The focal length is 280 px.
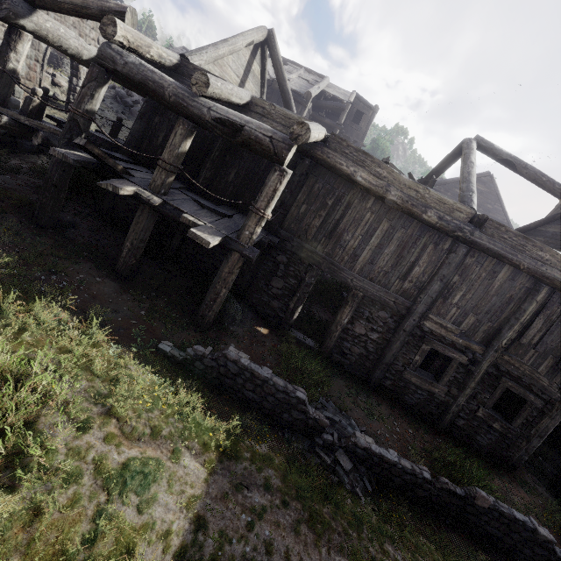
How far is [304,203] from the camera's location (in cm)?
791

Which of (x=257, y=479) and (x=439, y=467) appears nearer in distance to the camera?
(x=257, y=479)

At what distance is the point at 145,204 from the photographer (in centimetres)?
634

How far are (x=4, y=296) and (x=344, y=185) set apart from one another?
7610 mm

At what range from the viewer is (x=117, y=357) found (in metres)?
4.88

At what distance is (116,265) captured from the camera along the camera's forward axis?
22.3 feet

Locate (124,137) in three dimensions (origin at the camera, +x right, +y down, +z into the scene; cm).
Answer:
(-915, -838, 1641)

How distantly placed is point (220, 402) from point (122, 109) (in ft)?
73.9

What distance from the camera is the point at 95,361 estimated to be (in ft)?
14.3

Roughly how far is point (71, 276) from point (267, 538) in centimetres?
601

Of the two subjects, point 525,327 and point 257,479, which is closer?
point 257,479

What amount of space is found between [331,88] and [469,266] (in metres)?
20.6

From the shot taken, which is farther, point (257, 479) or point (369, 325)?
point (369, 325)

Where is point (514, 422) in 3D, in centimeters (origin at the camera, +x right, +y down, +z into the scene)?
(693, 420, 832)

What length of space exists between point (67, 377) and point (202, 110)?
5224 millimetres

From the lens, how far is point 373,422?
23.8ft

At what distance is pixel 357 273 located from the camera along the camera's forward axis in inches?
320

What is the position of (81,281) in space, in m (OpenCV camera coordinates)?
(-4.26, 0.03, 6.01)

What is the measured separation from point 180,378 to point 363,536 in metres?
3.90

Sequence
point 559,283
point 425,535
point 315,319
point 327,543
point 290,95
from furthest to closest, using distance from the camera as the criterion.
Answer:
1. point 290,95
2. point 315,319
3. point 559,283
4. point 425,535
5. point 327,543

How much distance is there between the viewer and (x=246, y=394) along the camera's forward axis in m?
5.49

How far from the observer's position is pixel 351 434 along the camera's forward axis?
5.94 meters

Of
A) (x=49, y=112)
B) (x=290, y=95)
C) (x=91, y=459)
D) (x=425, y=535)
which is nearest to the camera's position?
(x=91, y=459)
